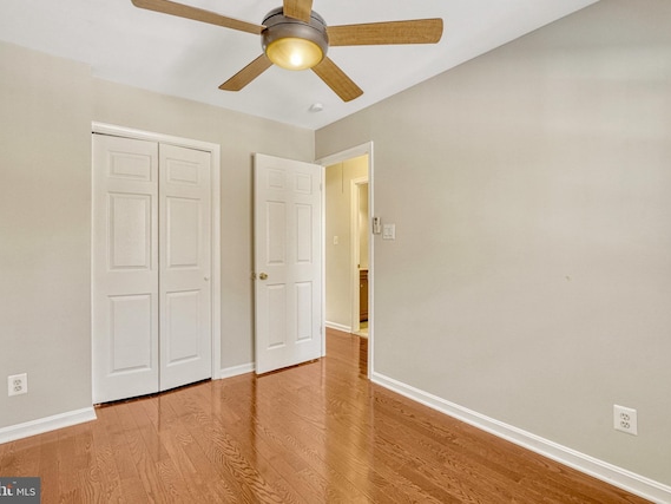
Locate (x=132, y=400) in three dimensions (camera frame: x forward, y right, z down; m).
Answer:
(2.66, -1.60, 1.17)

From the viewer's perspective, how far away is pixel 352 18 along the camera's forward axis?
1927 mm

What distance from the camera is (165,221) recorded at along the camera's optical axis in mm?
2821

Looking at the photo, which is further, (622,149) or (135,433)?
(135,433)

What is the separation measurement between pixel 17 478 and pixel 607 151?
11.5 ft

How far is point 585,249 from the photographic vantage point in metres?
1.83

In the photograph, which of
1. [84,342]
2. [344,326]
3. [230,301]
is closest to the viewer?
[84,342]

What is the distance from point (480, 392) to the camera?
229 centimetres

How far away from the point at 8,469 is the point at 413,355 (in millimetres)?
2599

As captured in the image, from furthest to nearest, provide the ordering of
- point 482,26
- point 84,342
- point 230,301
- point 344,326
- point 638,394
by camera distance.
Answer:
point 344,326
point 230,301
point 84,342
point 482,26
point 638,394

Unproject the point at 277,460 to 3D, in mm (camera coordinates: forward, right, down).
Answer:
(1912, -329, 1186)

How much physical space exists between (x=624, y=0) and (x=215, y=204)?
9.86 feet

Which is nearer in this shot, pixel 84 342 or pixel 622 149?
pixel 622 149

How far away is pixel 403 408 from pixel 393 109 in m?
2.45

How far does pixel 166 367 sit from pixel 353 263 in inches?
103

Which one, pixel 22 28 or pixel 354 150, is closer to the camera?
pixel 22 28

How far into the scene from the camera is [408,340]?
2.79 m

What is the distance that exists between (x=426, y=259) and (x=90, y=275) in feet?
8.13

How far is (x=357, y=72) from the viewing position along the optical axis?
8.25 ft

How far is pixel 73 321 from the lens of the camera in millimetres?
2335

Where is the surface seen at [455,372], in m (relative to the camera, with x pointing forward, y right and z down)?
(2.44, 0.87, 0.87)

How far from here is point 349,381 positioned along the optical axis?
305cm

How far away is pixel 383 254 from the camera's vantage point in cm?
301
